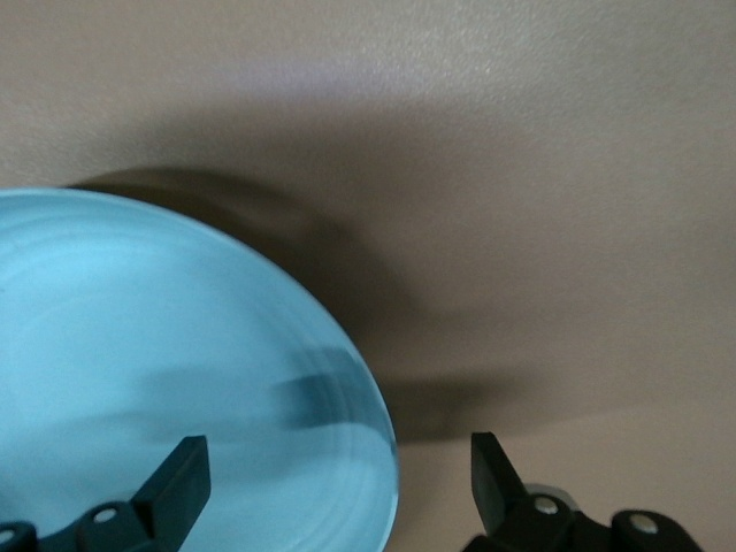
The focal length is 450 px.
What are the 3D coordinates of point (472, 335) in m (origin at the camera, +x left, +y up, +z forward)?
(-0.037, -0.021, 0.161)

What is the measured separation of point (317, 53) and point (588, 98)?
0.269 feet

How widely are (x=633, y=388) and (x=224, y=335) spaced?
153mm

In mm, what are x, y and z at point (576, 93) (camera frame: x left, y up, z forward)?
(-62, 55, 132)

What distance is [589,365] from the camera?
6.46 inches

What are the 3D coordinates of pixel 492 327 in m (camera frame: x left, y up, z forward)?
(-0.044, -0.018, 0.160)

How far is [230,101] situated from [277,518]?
0.533 ft

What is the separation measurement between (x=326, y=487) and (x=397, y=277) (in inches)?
3.60

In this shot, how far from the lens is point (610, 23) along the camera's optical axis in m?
0.126

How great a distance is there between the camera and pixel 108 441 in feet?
0.580

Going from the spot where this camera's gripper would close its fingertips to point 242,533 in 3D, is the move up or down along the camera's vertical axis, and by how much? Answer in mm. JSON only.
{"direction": "down", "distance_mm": 49}

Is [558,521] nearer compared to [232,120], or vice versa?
[558,521]

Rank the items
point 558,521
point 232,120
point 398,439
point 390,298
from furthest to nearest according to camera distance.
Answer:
point 398,439 → point 390,298 → point 232,120 → point 558,521

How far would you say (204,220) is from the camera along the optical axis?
15.0cm

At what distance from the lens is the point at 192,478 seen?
5.34 inches

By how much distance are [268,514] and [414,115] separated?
166 mm

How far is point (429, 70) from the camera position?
5.17 inches

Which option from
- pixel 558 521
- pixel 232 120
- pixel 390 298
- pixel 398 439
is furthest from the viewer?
pixel 398 439

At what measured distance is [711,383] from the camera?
16.6 centimetres

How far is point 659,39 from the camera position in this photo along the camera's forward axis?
0.127 metres

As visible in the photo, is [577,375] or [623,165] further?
[577,375]

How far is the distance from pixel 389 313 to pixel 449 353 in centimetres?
2.7

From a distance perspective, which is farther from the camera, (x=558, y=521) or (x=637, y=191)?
(x=637, y=191)

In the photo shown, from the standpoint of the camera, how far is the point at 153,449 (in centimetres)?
17.7

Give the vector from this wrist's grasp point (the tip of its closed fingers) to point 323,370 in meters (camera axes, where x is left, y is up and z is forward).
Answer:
(0.006, 0.026, -0.003)

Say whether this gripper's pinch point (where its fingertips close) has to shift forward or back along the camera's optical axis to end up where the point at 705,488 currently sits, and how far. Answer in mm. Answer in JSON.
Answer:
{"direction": "forward", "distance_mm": 19}

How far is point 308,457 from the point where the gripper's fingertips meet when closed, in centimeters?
2.1
